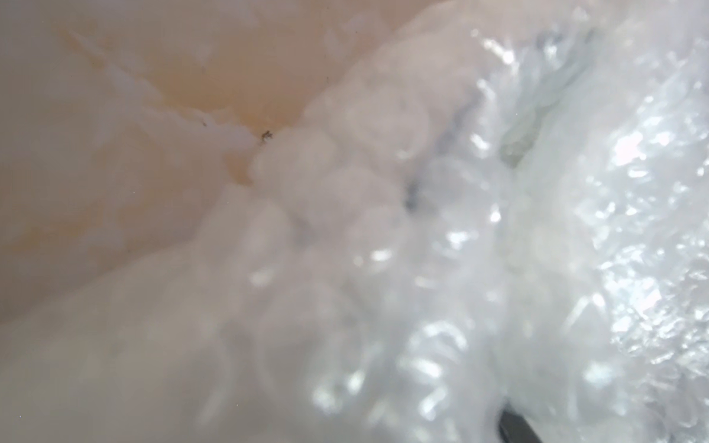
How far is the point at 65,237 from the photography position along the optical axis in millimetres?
76

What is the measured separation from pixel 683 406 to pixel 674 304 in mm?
31

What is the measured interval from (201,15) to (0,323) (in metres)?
0.064

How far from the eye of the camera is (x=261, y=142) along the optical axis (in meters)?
0.095

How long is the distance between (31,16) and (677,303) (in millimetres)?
162

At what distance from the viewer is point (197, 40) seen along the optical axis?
0.268ft

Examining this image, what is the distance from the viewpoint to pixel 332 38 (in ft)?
0.330

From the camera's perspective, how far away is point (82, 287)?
0.259ft

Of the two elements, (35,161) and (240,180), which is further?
(240,180)

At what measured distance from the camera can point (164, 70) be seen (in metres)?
0.079

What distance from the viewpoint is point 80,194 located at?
0.075 metres

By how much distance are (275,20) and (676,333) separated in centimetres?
13.6

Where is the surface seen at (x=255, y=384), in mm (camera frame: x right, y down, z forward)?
(-15, 24, 64)

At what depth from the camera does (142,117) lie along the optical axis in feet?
0.258

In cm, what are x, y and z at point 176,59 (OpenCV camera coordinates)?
(-3.6, -3.1, 8.0)

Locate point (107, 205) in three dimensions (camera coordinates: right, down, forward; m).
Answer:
(-0.047, -0.003, 0.078)

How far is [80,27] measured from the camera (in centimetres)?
7.0

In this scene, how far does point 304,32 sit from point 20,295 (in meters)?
0.076
